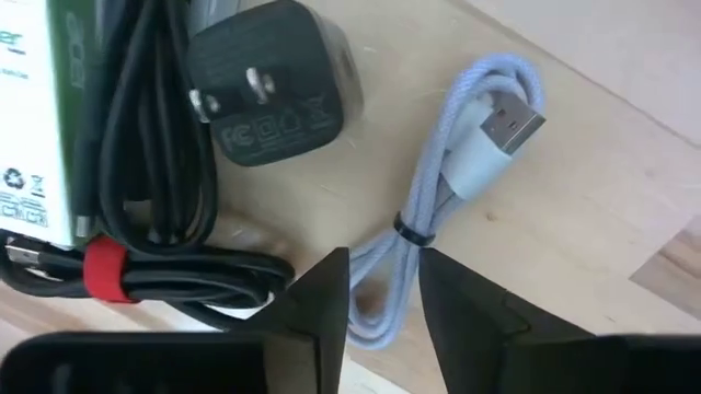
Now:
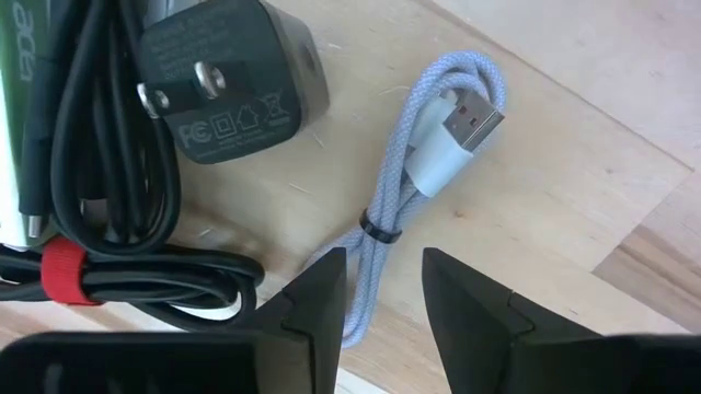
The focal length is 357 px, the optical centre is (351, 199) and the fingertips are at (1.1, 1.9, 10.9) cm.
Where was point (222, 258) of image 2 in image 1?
[254, 259]
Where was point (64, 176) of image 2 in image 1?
[112, 178]
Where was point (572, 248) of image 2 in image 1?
[609, 253]
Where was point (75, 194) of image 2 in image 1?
[121, 195]
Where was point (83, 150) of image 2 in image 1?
[130, 153]
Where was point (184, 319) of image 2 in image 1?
[216, 318]
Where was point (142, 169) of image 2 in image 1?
[182, 171]
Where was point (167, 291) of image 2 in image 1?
[202, 291]
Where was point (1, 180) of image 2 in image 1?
[52, 181]
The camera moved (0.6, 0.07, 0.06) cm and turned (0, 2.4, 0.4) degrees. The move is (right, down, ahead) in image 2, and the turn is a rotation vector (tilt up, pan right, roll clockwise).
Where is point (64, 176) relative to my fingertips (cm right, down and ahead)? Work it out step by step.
In image 1: (112, 178)
Lens distortion: small
With the camera's turn undone = (112, 178) rotated by (0, -2.4, -0.4) degrees = (90, 179)
Parallax in x = 90 − 64 = 26 px
Pixels from centre = 90 − 351 = -261 px
Depth = (focal length × move right − pixels from centre × move ahead) ÷ parallax = (357 × 0.6 − (-261) × 0.06) ÷ 26 = (214.2 − (-15.66)) ÷ 26 = 229.86 ÷ 26 = 8.8 cm
Right of the camera = (x − centre x) × depth ÷ focal length = (64 − 351) × 8.8 ÷ 357 = -7.1 cm
Down from the camera = (y − centre y) × depth ÷ focal length = (176 − 199) × 8.8 ÷ 357 = -0.6 cm
Offset = (right, down, depth) − fingertips = (-7.1, -0.6, 8.8) − (1.1, 1.9, 10.9) = (-8.2, -2.5, -2.1) cm
Between the fingers? no
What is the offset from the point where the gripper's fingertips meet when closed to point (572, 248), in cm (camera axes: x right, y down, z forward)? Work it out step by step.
In image 1: (609, 253)
Lens distortion: small, but there's too little parallax to triangulate reliably
Depth by eye ≈ 12.3 cm
Right of the camera = (x − centre x) × depth ÷ focal length = (572 − 351) × 12.3 ÷ 357 = 7.6 cm
Down from the camera = (y − centre y) × depth ÷ focal length = (248 − 199) × 12.3 ÷ 357 = 1.7 cm
Offset = (right, down, depth) − fingertips = (7.6, 1.7, 12.3) − (1.1, 1.9, 10.9) = (6.5, -0.2, 1.4) cm
Between the fingers? no
